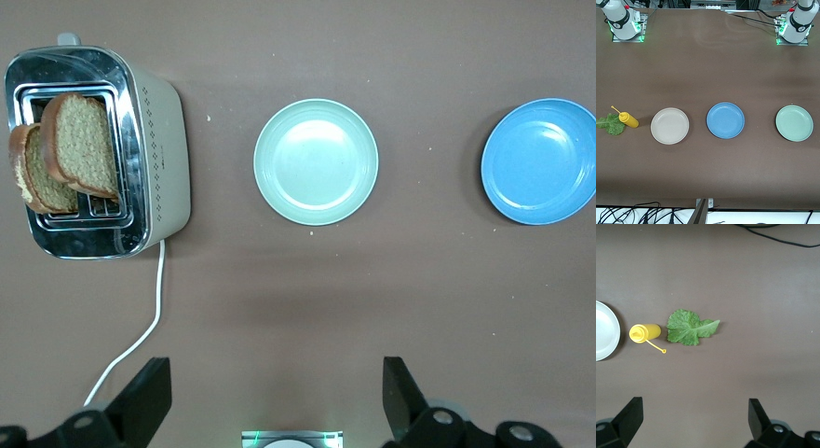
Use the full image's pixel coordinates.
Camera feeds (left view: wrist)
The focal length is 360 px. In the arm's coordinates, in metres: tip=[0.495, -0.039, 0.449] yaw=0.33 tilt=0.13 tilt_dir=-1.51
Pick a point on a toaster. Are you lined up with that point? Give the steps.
Toaster: at (154, 149)
Spot straight below the gripper: (304, 208)
Gap right in the image ≈ -0.186 m
Gap up in the image ≈ 0.100 m
Image right, in the arm's axes = (cos(yaw), sin(yaw)) = (cos(0.33), sin(0.33)) = (0.946, 0.324)
Image up, in the arm's axes = (-sin(yaw), cos(yaw)) = (-0.324, 0.946)
Move = gap right × image right + gap up × image up = -0.186 × (0.946, 0.324) + 0.100 × (-0.324, 0.946) = (-0.208, 0.034) m
Goal = tip + move = (0.495, -0.039) + (-0.208, 0.034) = (0.287, -0.005) m
Distance to move = √((-0.208)² + 0.034²) = 0.211 m
Lined up (within 0.02 m)? 0.211 ≥ 0.02, so no
